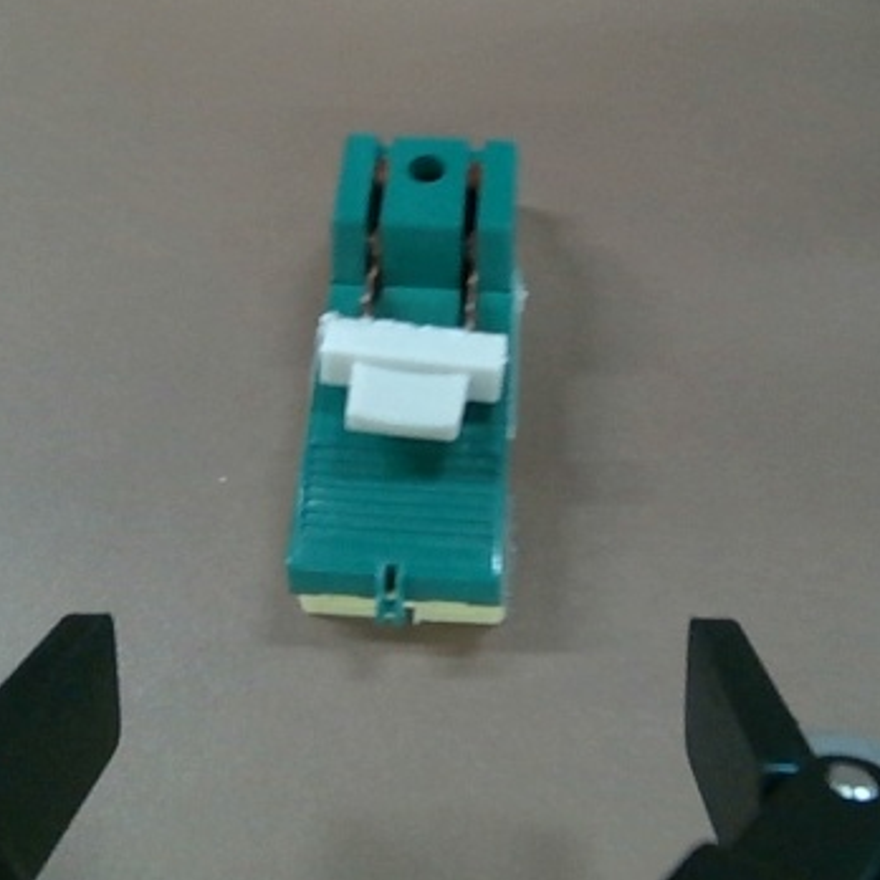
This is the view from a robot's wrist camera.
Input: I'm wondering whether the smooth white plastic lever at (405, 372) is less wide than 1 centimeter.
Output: no
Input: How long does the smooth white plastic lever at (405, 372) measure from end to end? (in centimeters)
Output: 4 centimeters
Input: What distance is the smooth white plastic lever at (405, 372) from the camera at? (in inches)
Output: 8 inches
